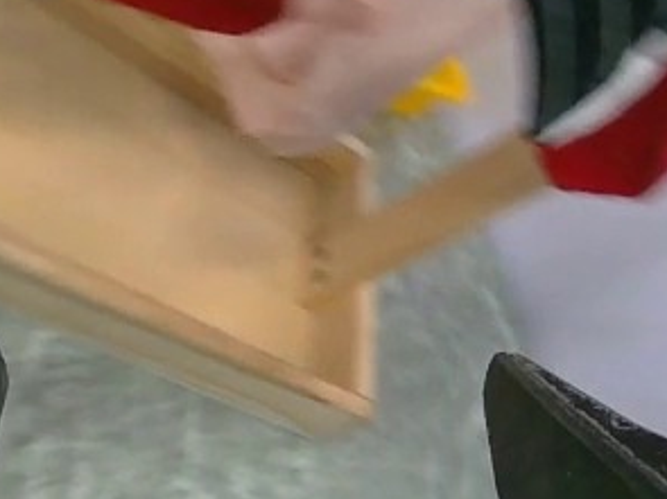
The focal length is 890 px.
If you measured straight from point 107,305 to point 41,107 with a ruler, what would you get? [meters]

0.154

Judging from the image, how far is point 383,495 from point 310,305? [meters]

0.148

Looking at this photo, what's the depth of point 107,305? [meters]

0.477

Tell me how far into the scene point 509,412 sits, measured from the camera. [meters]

0.137

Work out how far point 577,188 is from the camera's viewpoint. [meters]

0.447

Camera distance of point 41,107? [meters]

0.551

